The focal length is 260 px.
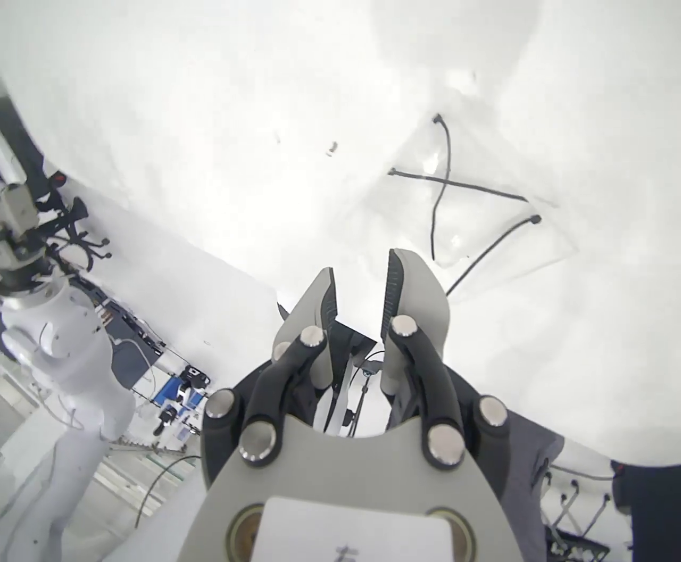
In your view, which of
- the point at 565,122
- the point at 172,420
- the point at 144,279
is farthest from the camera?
the point at 172,420

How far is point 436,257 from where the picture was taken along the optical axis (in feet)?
0.637

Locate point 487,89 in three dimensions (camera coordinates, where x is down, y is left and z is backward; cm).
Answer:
(-8.5, -7.0, -11.7)

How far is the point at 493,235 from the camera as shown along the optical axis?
0.539ft

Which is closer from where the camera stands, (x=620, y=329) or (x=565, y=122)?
(x=565, y=122)

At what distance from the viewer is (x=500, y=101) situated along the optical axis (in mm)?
118

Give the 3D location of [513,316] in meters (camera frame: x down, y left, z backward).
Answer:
(0.041, -0.138, -0.202)

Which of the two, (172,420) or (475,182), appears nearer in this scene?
(475,182)

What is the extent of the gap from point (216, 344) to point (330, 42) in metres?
3.663

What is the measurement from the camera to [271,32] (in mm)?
136

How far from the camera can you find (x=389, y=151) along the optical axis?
156mm

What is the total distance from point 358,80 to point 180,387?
18.147ft

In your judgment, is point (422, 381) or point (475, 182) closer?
point (422, 381)

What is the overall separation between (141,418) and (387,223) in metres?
6.605

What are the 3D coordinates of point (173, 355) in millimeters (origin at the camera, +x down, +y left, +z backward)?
(1584, 3019, -4325)

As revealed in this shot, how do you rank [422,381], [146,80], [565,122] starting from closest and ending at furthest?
1. [422,381]
2. [565,122]
3. [146,80]

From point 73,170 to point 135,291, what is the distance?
3768 millimetres

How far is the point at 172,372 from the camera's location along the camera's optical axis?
4543 mm

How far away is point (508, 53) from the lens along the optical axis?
0.105 meters

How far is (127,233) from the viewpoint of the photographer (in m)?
2.221

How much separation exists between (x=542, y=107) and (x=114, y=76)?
1.052 feet

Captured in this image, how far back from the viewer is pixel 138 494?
11.067ft

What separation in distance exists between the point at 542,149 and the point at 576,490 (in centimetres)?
290.8
